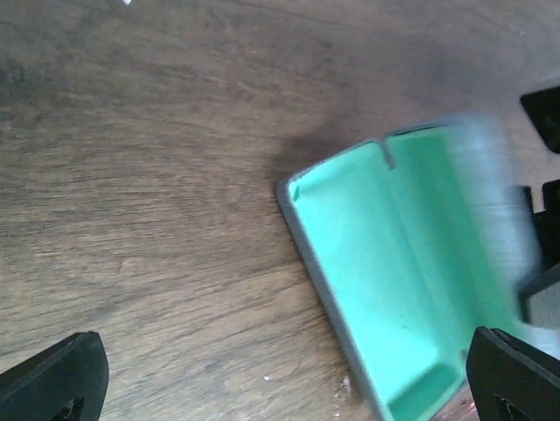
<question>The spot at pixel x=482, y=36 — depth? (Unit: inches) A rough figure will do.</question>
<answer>14</answer>
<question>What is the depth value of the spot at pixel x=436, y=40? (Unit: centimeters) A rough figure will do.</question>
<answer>31</answer>
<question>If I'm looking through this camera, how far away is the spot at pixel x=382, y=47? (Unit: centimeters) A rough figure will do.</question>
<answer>27</answer>
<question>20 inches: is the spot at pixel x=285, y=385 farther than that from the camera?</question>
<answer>No</answer>
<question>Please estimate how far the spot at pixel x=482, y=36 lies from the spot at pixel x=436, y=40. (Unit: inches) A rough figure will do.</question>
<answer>3</answer>
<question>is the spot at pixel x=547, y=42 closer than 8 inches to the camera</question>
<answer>No</answer>
